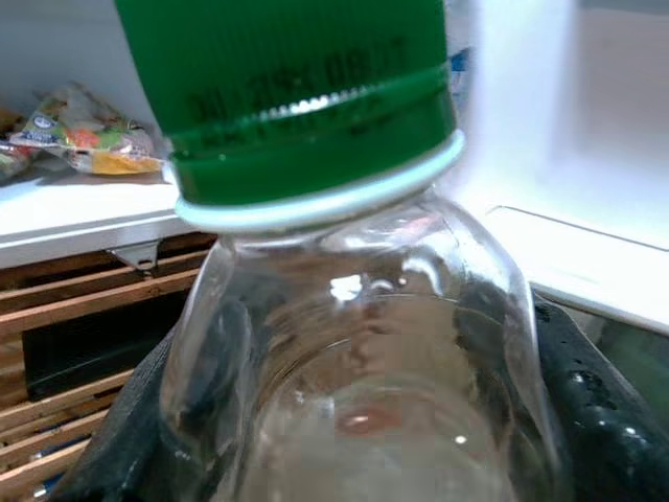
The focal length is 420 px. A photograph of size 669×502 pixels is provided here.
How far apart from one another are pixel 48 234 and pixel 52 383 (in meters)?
0.18

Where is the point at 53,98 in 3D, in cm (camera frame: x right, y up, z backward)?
(-27.3, 14.3, -40.3)

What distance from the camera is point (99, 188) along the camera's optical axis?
0.41 m

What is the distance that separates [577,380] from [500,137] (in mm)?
321

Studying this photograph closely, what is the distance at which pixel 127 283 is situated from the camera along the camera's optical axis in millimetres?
370

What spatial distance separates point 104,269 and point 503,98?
378 millimetres

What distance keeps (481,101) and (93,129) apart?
36.3cm

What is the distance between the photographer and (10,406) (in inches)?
16.39

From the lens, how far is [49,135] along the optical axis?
386 mm

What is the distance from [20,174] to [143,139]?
0.383ft

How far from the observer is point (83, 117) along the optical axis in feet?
1.36

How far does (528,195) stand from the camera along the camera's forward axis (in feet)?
1.16

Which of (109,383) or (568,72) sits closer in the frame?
(568,72)

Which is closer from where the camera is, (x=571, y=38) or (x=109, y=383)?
(x=571, y=38)

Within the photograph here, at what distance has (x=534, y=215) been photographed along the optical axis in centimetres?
34.7

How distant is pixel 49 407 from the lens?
1.416 ft

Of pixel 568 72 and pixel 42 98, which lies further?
pixel 42 98

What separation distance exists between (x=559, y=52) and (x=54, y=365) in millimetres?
548

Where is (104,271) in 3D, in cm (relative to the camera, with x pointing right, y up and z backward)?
(-21.3, -2.2, -38.4)

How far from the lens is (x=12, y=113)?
42.4 centimetres

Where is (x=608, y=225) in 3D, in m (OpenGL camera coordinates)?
(0.234, 0.019, -0.361)
